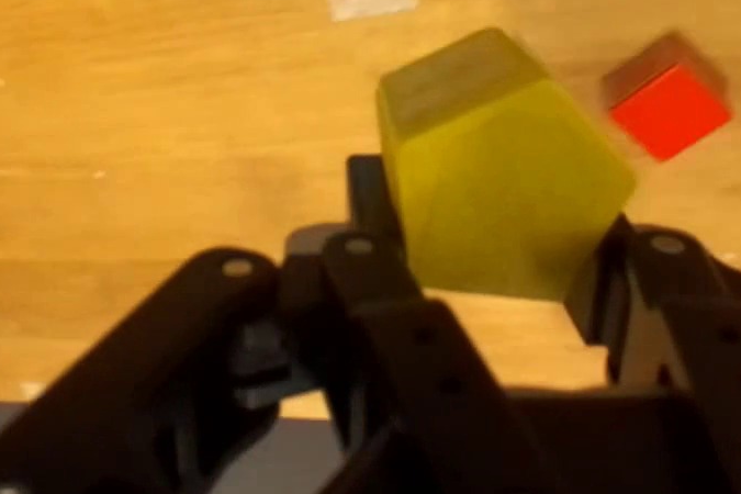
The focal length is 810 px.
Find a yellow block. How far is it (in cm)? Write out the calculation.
Location: (509, 178)
Edges: (401, 221), (596, 128)
Size in the image = √((596 - 401)² + (221 - 128)²) = 216 px
Real size ≈ 3.6 cm
Distance = focal length × real size / size in the image = 810 × 3.6 / 216 = 13.5 cm
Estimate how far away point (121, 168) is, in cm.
47.6
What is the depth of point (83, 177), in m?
0.49
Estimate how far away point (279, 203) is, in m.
0.46
